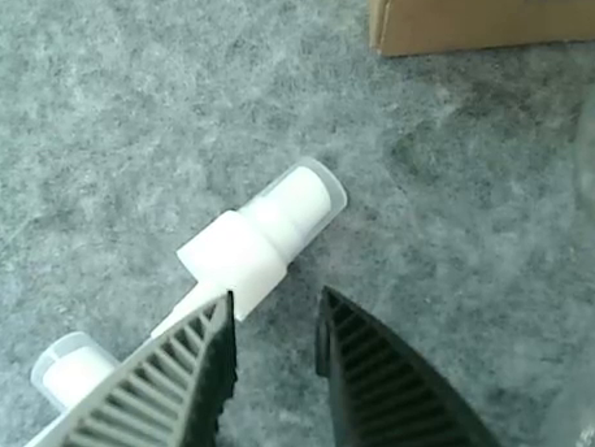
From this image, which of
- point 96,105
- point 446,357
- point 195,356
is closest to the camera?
point 195,356

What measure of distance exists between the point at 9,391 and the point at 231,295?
0.068 m

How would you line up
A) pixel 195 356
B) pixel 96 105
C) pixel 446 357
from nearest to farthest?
pixel 195 356 < pixel 446 357 < pixel 96 105

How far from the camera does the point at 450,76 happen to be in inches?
6.05

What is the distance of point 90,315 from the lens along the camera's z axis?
15.0cm

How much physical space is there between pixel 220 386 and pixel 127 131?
0.081 m

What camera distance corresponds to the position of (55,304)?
15.1 centimetres

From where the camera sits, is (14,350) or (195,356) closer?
(195,356)

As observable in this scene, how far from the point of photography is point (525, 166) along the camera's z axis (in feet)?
0.479

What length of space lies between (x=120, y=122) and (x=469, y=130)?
0.093m

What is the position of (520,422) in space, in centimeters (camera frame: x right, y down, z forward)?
(5.1, 4.6, 13.2)

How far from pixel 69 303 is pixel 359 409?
0.090 m

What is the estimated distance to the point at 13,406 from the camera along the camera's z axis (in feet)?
0.480

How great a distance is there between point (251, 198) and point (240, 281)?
0.031 metres

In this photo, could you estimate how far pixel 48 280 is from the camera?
153 mm

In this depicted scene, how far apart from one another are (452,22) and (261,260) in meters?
0.073

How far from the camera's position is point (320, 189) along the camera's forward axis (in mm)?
142

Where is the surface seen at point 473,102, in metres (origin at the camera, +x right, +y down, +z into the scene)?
(0.045, -0.031, 0.151)

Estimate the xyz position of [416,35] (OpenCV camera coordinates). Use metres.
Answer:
(0.029, -0.046, 0.147)

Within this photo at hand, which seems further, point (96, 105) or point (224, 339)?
point (96, 105)

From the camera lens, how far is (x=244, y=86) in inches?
6.29

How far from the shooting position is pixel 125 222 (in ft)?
0.507

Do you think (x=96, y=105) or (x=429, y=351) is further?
(x=96, y=105)
